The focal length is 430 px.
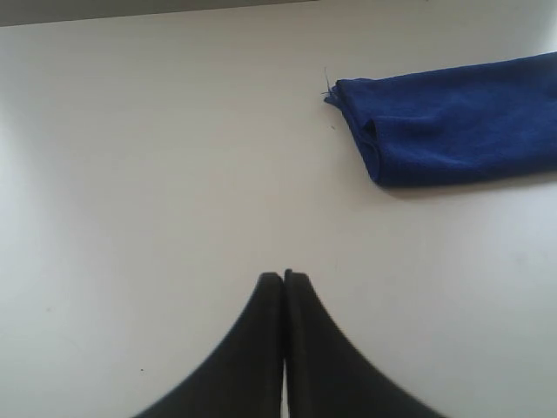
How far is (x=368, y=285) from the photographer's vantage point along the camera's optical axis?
0.871 feet

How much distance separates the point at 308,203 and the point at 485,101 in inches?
8.34

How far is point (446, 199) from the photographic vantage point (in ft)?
1.066

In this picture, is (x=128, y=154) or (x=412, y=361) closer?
(x=412, y=361)

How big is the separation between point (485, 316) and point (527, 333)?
0.022 metres

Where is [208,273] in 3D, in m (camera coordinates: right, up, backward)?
(-0.044, -0.053, -0.274)

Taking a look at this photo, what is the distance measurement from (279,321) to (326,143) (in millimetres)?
306

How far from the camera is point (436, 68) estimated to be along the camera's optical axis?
1.585ft

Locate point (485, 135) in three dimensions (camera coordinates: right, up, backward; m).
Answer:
(0.177, 0.046, -0.367)

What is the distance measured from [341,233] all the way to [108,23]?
51.4 centimetres

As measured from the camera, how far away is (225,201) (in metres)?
0.326

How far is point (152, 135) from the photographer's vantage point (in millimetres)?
398

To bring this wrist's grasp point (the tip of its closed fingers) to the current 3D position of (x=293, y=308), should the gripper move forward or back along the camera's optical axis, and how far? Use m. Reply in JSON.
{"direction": "back", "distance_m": 0.026}

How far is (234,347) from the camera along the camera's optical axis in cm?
8.0

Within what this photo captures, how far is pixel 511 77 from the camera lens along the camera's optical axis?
0.434 meters

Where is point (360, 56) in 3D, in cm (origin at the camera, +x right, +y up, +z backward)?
(10.1, 16.0, -51.7)

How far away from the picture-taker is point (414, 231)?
0.301 metres

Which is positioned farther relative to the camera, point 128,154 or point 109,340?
point 128,154

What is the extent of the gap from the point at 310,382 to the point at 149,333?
0.197 meters

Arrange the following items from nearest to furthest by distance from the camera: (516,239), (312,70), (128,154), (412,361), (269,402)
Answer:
(269,402), (412,361), (516,239), (128,154), (312,70)

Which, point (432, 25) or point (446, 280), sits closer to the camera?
point (446, 280)

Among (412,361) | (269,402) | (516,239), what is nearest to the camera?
(269,402)

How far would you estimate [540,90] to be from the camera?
1.377 feet

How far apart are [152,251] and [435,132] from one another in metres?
0.247

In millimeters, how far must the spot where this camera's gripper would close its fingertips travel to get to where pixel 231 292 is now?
149

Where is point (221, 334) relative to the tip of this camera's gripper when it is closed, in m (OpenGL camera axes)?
(-0.033, -0.049, -0.121)

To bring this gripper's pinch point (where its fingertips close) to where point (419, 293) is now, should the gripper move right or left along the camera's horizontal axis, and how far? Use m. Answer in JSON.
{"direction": "right", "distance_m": 0.085}
